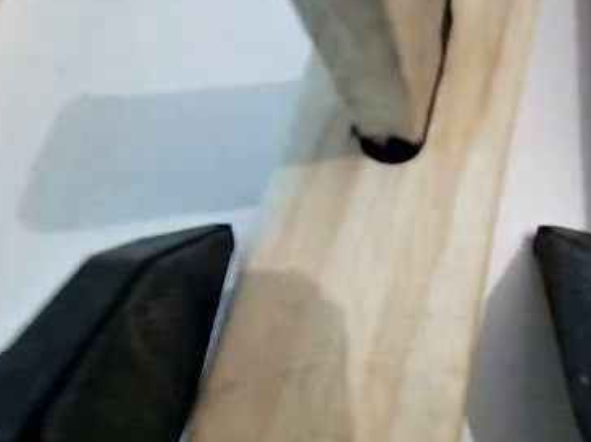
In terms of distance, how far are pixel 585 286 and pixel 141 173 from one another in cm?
10.1

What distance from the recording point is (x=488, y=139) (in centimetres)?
8.0

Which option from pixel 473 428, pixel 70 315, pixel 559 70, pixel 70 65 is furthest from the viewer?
pixel 70 65

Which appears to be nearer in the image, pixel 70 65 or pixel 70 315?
pixel 70 315

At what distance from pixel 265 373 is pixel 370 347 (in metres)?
0.017

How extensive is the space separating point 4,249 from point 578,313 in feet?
0.412

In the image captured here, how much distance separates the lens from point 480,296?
7.2cm

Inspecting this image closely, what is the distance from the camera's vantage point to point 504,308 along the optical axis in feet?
0.306

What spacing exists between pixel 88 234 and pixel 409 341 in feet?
0.279

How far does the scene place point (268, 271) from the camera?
0.271ft

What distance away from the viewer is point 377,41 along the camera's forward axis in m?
0.053

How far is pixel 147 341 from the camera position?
0.239ft

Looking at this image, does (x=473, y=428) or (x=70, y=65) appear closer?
(x=473, y=428)

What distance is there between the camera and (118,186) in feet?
0.415

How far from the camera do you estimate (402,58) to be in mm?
54

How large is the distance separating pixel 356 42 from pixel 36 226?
10.2cm

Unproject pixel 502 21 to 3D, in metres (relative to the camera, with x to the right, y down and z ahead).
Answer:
(0.038, -0.037, 0.085)

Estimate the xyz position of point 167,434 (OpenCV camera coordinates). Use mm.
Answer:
(-19, 33, 79)

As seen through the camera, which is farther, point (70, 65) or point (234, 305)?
point (70, 65)

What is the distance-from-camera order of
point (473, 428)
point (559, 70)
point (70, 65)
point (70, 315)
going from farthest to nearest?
point (70, 65)
point (559, 70)
point (473, 428)
point (70, 315)

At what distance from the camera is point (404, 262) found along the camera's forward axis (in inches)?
2.95

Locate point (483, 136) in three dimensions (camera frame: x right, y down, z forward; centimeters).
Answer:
(3.2, -1.5, 8.0)

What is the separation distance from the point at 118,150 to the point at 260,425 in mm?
82
